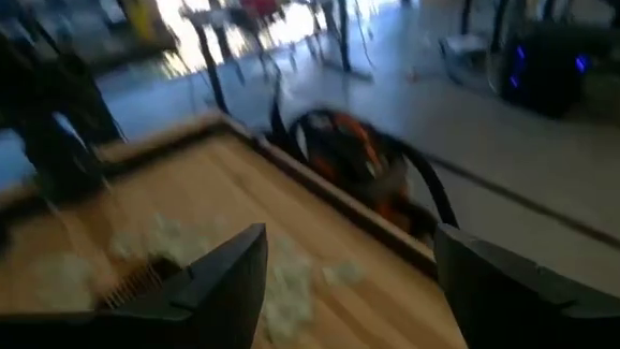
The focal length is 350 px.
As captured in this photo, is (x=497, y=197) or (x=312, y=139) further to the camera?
(x=497, y=197)

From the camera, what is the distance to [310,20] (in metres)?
4.352

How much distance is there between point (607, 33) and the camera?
8.482 feet

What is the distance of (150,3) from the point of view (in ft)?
4.442

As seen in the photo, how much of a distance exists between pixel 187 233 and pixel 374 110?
2.693 m

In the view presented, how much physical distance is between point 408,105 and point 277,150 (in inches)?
99.36

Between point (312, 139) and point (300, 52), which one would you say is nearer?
point (312, 139)

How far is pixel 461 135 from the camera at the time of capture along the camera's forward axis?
2.661m

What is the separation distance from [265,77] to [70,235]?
331.6cm

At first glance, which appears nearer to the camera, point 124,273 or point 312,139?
point 124,273

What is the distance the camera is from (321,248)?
0.597 m

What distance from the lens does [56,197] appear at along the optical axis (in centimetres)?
77.3

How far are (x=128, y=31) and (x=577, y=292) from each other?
1.895m

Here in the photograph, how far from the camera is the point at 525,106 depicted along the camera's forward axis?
9.684 ft

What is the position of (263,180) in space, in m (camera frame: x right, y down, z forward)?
(-0.103, 0.014, 0.783)

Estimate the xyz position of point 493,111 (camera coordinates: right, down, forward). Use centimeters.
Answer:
(156.9, -53.9, 290.7)

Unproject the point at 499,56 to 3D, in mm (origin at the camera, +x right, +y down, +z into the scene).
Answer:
(2010, -1252, 3613)

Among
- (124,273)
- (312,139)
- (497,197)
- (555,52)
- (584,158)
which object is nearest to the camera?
(124,273)

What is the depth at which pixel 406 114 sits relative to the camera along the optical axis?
3012 millimetres

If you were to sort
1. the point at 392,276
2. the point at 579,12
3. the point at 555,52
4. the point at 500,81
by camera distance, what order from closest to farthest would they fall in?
1. the point at 392,276
2. the point at 555,52
3. the point at 500,81
4. the point at 579,12

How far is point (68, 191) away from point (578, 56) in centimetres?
342.3

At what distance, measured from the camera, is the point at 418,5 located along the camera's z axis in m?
5.142

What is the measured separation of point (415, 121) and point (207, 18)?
75.22 inches
